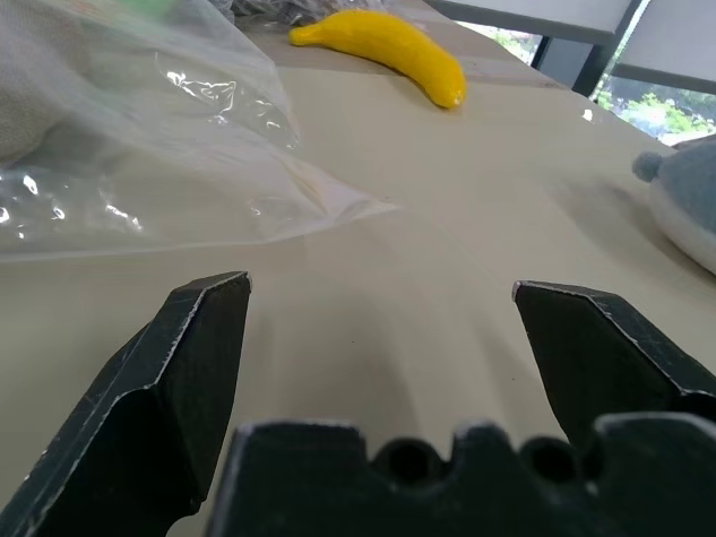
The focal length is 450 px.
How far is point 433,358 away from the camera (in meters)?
0.13

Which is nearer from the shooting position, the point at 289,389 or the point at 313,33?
the point at 289,389

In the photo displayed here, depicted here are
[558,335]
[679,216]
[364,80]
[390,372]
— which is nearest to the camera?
[558,335]

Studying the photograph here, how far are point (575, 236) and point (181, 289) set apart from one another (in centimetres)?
18.2

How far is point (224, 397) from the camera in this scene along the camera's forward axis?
7.9 centimetres

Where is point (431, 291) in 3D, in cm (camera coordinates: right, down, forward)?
(2.5, 0.8, 15.2)

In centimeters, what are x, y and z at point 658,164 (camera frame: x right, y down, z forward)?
(14.3, -4.9, 21.2)

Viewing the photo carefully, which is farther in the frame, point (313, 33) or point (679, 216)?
point (313, 33)

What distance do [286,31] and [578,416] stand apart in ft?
1.33

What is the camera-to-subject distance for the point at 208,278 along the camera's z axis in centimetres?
10.1

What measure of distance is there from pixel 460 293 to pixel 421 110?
0.18 m

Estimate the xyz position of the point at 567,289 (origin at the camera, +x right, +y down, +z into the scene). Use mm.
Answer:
(40, 4, 86)

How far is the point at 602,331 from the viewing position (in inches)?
2.85

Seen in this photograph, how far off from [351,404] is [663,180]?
18.2 centimetres

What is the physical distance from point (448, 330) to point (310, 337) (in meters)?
0.04

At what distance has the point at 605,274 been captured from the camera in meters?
0.19

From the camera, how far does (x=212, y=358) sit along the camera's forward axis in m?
0.07

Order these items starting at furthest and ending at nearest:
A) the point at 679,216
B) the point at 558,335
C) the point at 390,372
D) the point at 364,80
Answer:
1. the point at 364,80
2. the point at 679,216
3. the point at 390,372
4. the point at 558,335

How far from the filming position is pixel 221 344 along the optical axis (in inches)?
3.14

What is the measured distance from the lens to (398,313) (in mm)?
141

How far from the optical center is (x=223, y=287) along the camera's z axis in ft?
0.28

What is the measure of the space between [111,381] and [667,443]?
0.07 metres

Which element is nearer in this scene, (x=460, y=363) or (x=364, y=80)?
(x=460, y=363)
